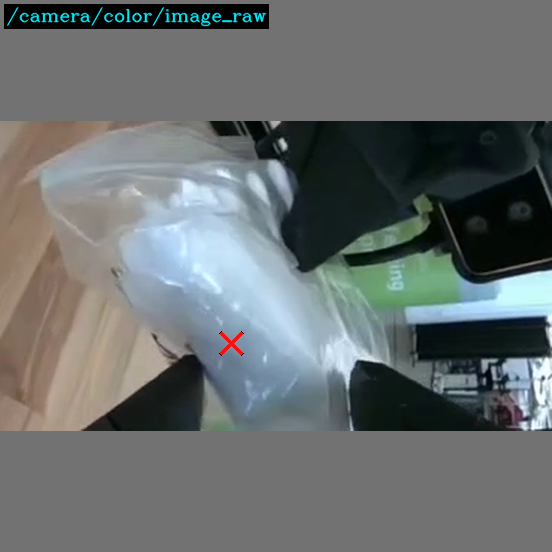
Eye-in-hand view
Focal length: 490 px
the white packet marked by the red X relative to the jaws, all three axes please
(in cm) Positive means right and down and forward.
[-1.0, -0.7, +0.1]
